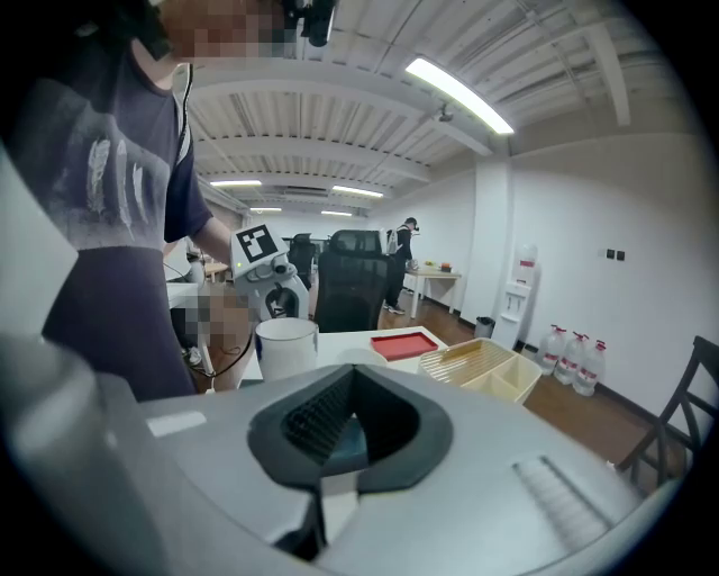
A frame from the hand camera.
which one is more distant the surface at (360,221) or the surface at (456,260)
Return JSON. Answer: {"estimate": "surface at (360,221)"}
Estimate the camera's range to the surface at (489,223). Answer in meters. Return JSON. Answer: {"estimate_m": 1.91}
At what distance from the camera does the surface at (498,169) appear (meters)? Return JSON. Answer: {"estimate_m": 1.64}
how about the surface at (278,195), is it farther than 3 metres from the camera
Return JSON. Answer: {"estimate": true}
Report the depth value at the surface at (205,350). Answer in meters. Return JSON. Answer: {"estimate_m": 1.01}
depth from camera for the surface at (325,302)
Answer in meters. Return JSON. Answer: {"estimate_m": 1.06}
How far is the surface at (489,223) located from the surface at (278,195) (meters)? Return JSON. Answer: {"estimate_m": 5.07}
